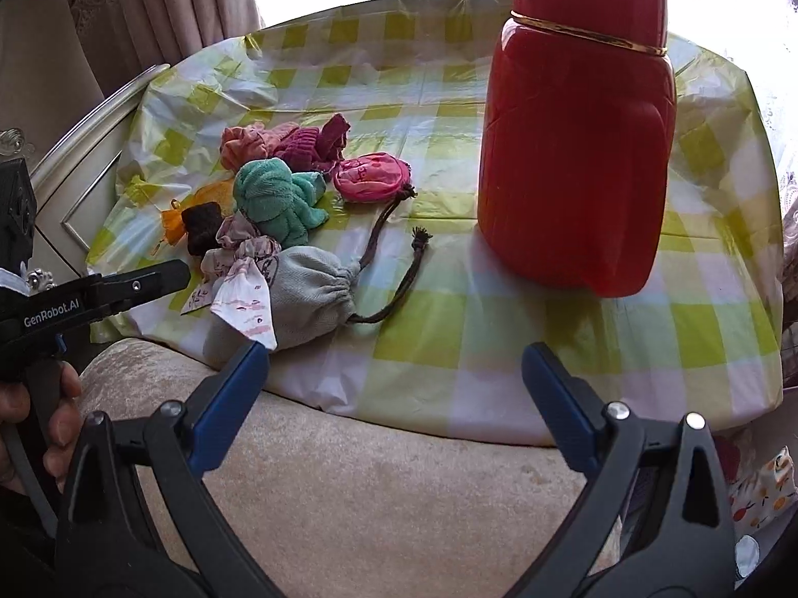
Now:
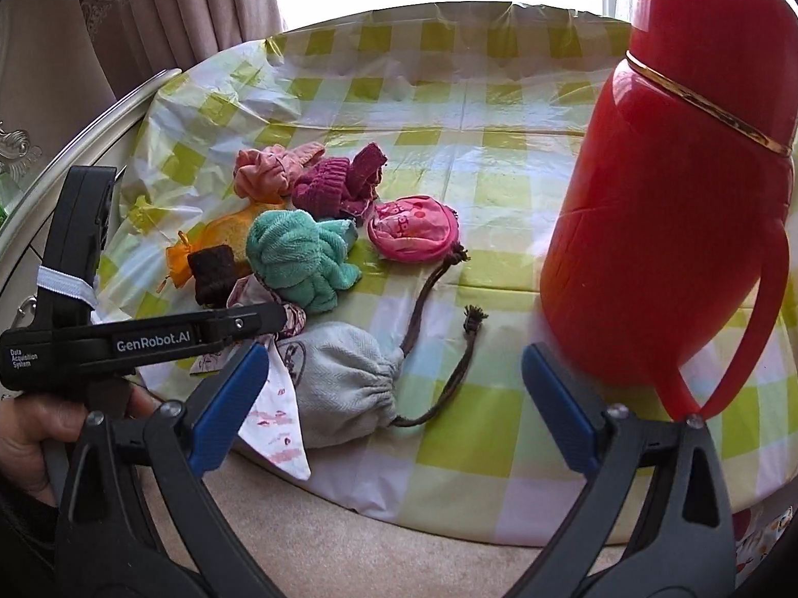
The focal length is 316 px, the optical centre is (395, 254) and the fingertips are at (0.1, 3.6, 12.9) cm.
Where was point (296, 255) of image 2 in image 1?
[272, 189]
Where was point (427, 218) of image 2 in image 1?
[382, 167]
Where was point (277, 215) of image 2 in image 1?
[258, 162]
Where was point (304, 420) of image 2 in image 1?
[276, 315]
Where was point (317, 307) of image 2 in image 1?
[291, 242]
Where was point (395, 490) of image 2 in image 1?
[355, 383]
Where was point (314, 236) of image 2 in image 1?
[288, 178]
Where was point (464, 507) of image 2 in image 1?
[417, 397]
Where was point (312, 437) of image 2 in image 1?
[283, 335]
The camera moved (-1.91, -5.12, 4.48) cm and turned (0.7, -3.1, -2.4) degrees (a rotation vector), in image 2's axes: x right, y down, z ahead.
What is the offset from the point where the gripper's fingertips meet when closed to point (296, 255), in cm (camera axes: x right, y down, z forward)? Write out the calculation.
Same point in image 1: (272, 189)
Lens distortion: too large to triangulate
Depth by eye: about 18.7 cm
Right of the camera: about -6.1 cm
Down from the camera: about 0.1 cm
Offset = (right, down, depth) - fingertips = (-6.1, 0.1, 18.7) - (0.1, 3.6, 12.9) = (-6.2, -3.5, 5.8) cm
Between the fingers? no
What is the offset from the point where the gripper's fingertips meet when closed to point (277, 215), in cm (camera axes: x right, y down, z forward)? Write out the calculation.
Same point in image 1: (258, 162)
Lens distortion: too large to triangulate
Depth by eye: about 19.3 cm
Right of the camera: about -7.7 cm
Down from the camera: about -2.5 cm
Offset = (right, down, depth) - fingertips = (-7.7, -2.5, 19.3) - (0.1, 3.6, 12.9) = (-7.8, -6.1, 6.4) cm
Between the fingers? no
